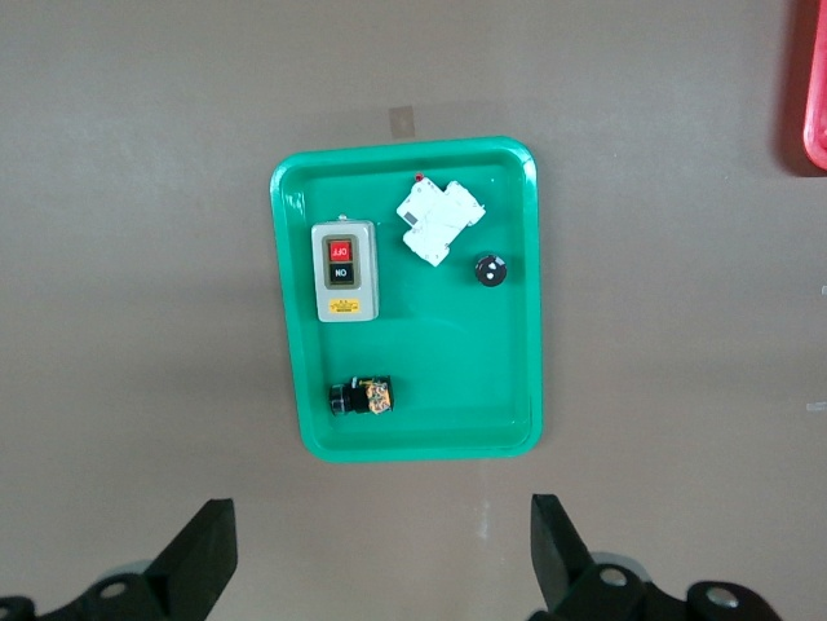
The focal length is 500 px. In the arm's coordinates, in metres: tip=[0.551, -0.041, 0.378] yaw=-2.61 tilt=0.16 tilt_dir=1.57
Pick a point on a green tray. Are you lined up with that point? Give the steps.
Green tray: pixel (458, 343)
Spot straight below the gripper: (436, 293)
Error right in the image ≈ 0.023 m
Error up in the image ≈ -0.056 m
Image right, in the arm's axes = (cos(yaw), sin(yaw)) = (cos(-2.61), sin(-2.61)) = (-0.862, -0.507)
Image up, in the arm's axes = (-sin(yaw), cos(yaw)) = (0.507, -0.862)
Move = error right × image right + error up × image up = 0.023 × (-0.862, -0.507) + (-0.056) × (0.507, -0.862) = (-0.048, 0.037) m
New position = tip + move = (0.551, -0.041) + (-0.048, 0.037) = (0.503, -0.004) m
Distance to move = √((-0.048)² + 0.037²) = 0.061 m
Lined up (within 0.02 m)? 0.061 ≥ 0.02, so no
